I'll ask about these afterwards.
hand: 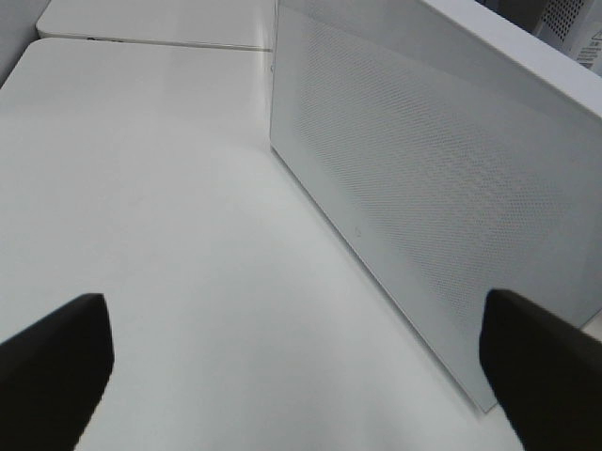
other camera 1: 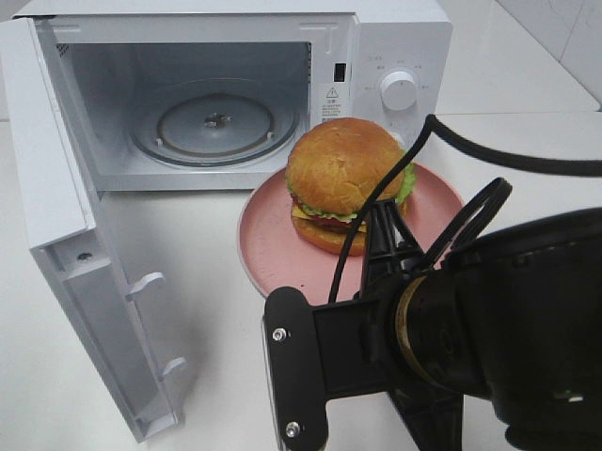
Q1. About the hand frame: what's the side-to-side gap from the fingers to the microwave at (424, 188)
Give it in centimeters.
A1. right 9.0 centimeters

